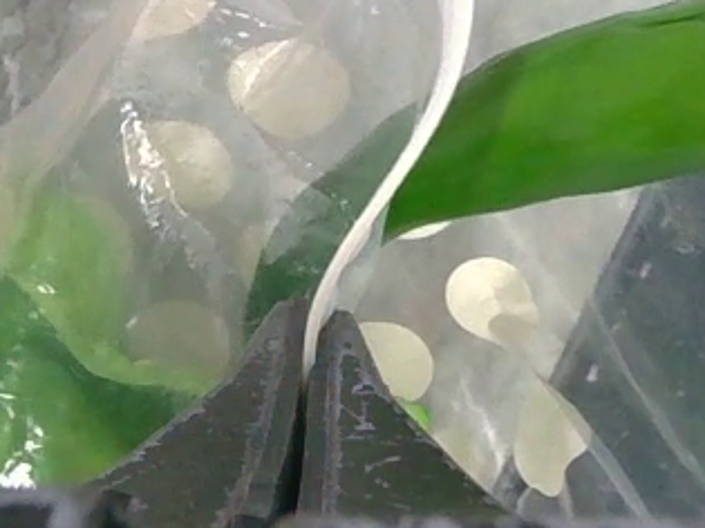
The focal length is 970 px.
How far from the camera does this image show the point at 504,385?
1.014 feet

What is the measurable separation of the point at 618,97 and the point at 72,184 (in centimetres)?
17.2

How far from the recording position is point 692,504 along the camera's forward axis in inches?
12.70

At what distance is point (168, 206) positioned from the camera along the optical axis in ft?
0.879

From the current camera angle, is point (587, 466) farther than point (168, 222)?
Yes

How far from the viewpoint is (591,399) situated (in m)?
0.317

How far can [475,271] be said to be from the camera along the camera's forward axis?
30.4cm

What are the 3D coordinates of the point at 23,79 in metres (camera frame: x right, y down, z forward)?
(-0.095, -0.054, 0.277)

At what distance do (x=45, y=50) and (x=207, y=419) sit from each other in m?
0.210

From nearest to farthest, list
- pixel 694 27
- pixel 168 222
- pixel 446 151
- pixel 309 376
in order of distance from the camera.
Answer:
pixel 309 376
pixel 694 27
pixel 446 151
pixel 168 222

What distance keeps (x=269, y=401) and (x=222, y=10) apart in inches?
7.90

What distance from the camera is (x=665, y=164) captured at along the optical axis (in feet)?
0.470

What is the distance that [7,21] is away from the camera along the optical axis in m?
0.276

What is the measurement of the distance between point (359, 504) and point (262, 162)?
0.659 feet

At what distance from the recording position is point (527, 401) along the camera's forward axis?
12.25 inches

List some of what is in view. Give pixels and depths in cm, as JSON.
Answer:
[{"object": "zip-top bag", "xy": [200, 74], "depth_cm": 27.6}]

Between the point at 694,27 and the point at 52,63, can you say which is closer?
the point at 694,27

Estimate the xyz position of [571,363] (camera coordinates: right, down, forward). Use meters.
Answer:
(0.071, 0.032, 0.315)
